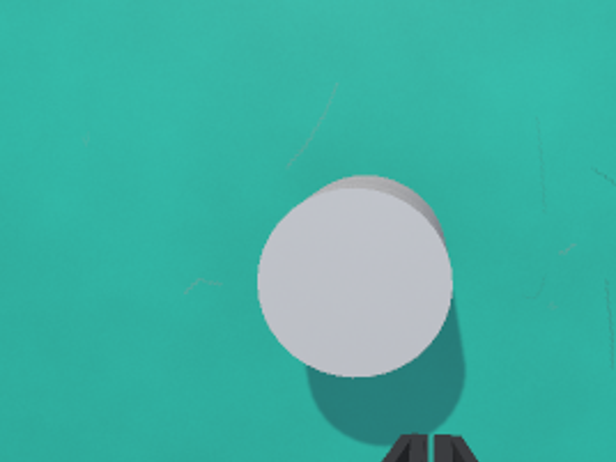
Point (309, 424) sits 16 cm from the camera.
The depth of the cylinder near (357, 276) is 13 cm.
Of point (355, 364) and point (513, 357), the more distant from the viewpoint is point (513, 357).
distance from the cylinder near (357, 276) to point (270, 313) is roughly 2 cm
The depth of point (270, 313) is 13 cm.
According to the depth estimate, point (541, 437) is 15 cm from the camera.
